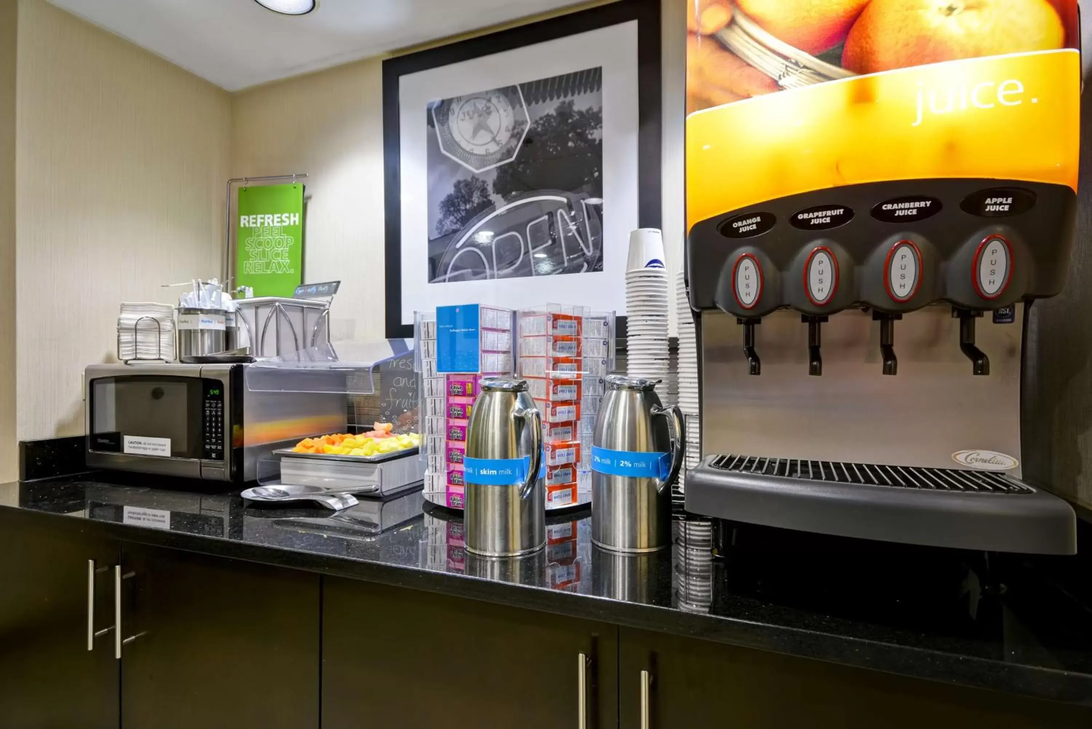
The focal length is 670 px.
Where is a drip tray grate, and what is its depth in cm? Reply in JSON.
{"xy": [873, 475], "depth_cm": 87.9}
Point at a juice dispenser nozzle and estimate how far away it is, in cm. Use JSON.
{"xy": [969, 340], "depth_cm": 85.4}
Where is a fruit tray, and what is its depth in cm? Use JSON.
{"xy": [348, 458], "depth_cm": 147.3}
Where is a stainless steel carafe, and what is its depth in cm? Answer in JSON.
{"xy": [633, 467], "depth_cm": 109.2}
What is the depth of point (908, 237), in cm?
81.4
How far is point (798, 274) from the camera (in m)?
0.858
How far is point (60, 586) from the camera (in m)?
1.353
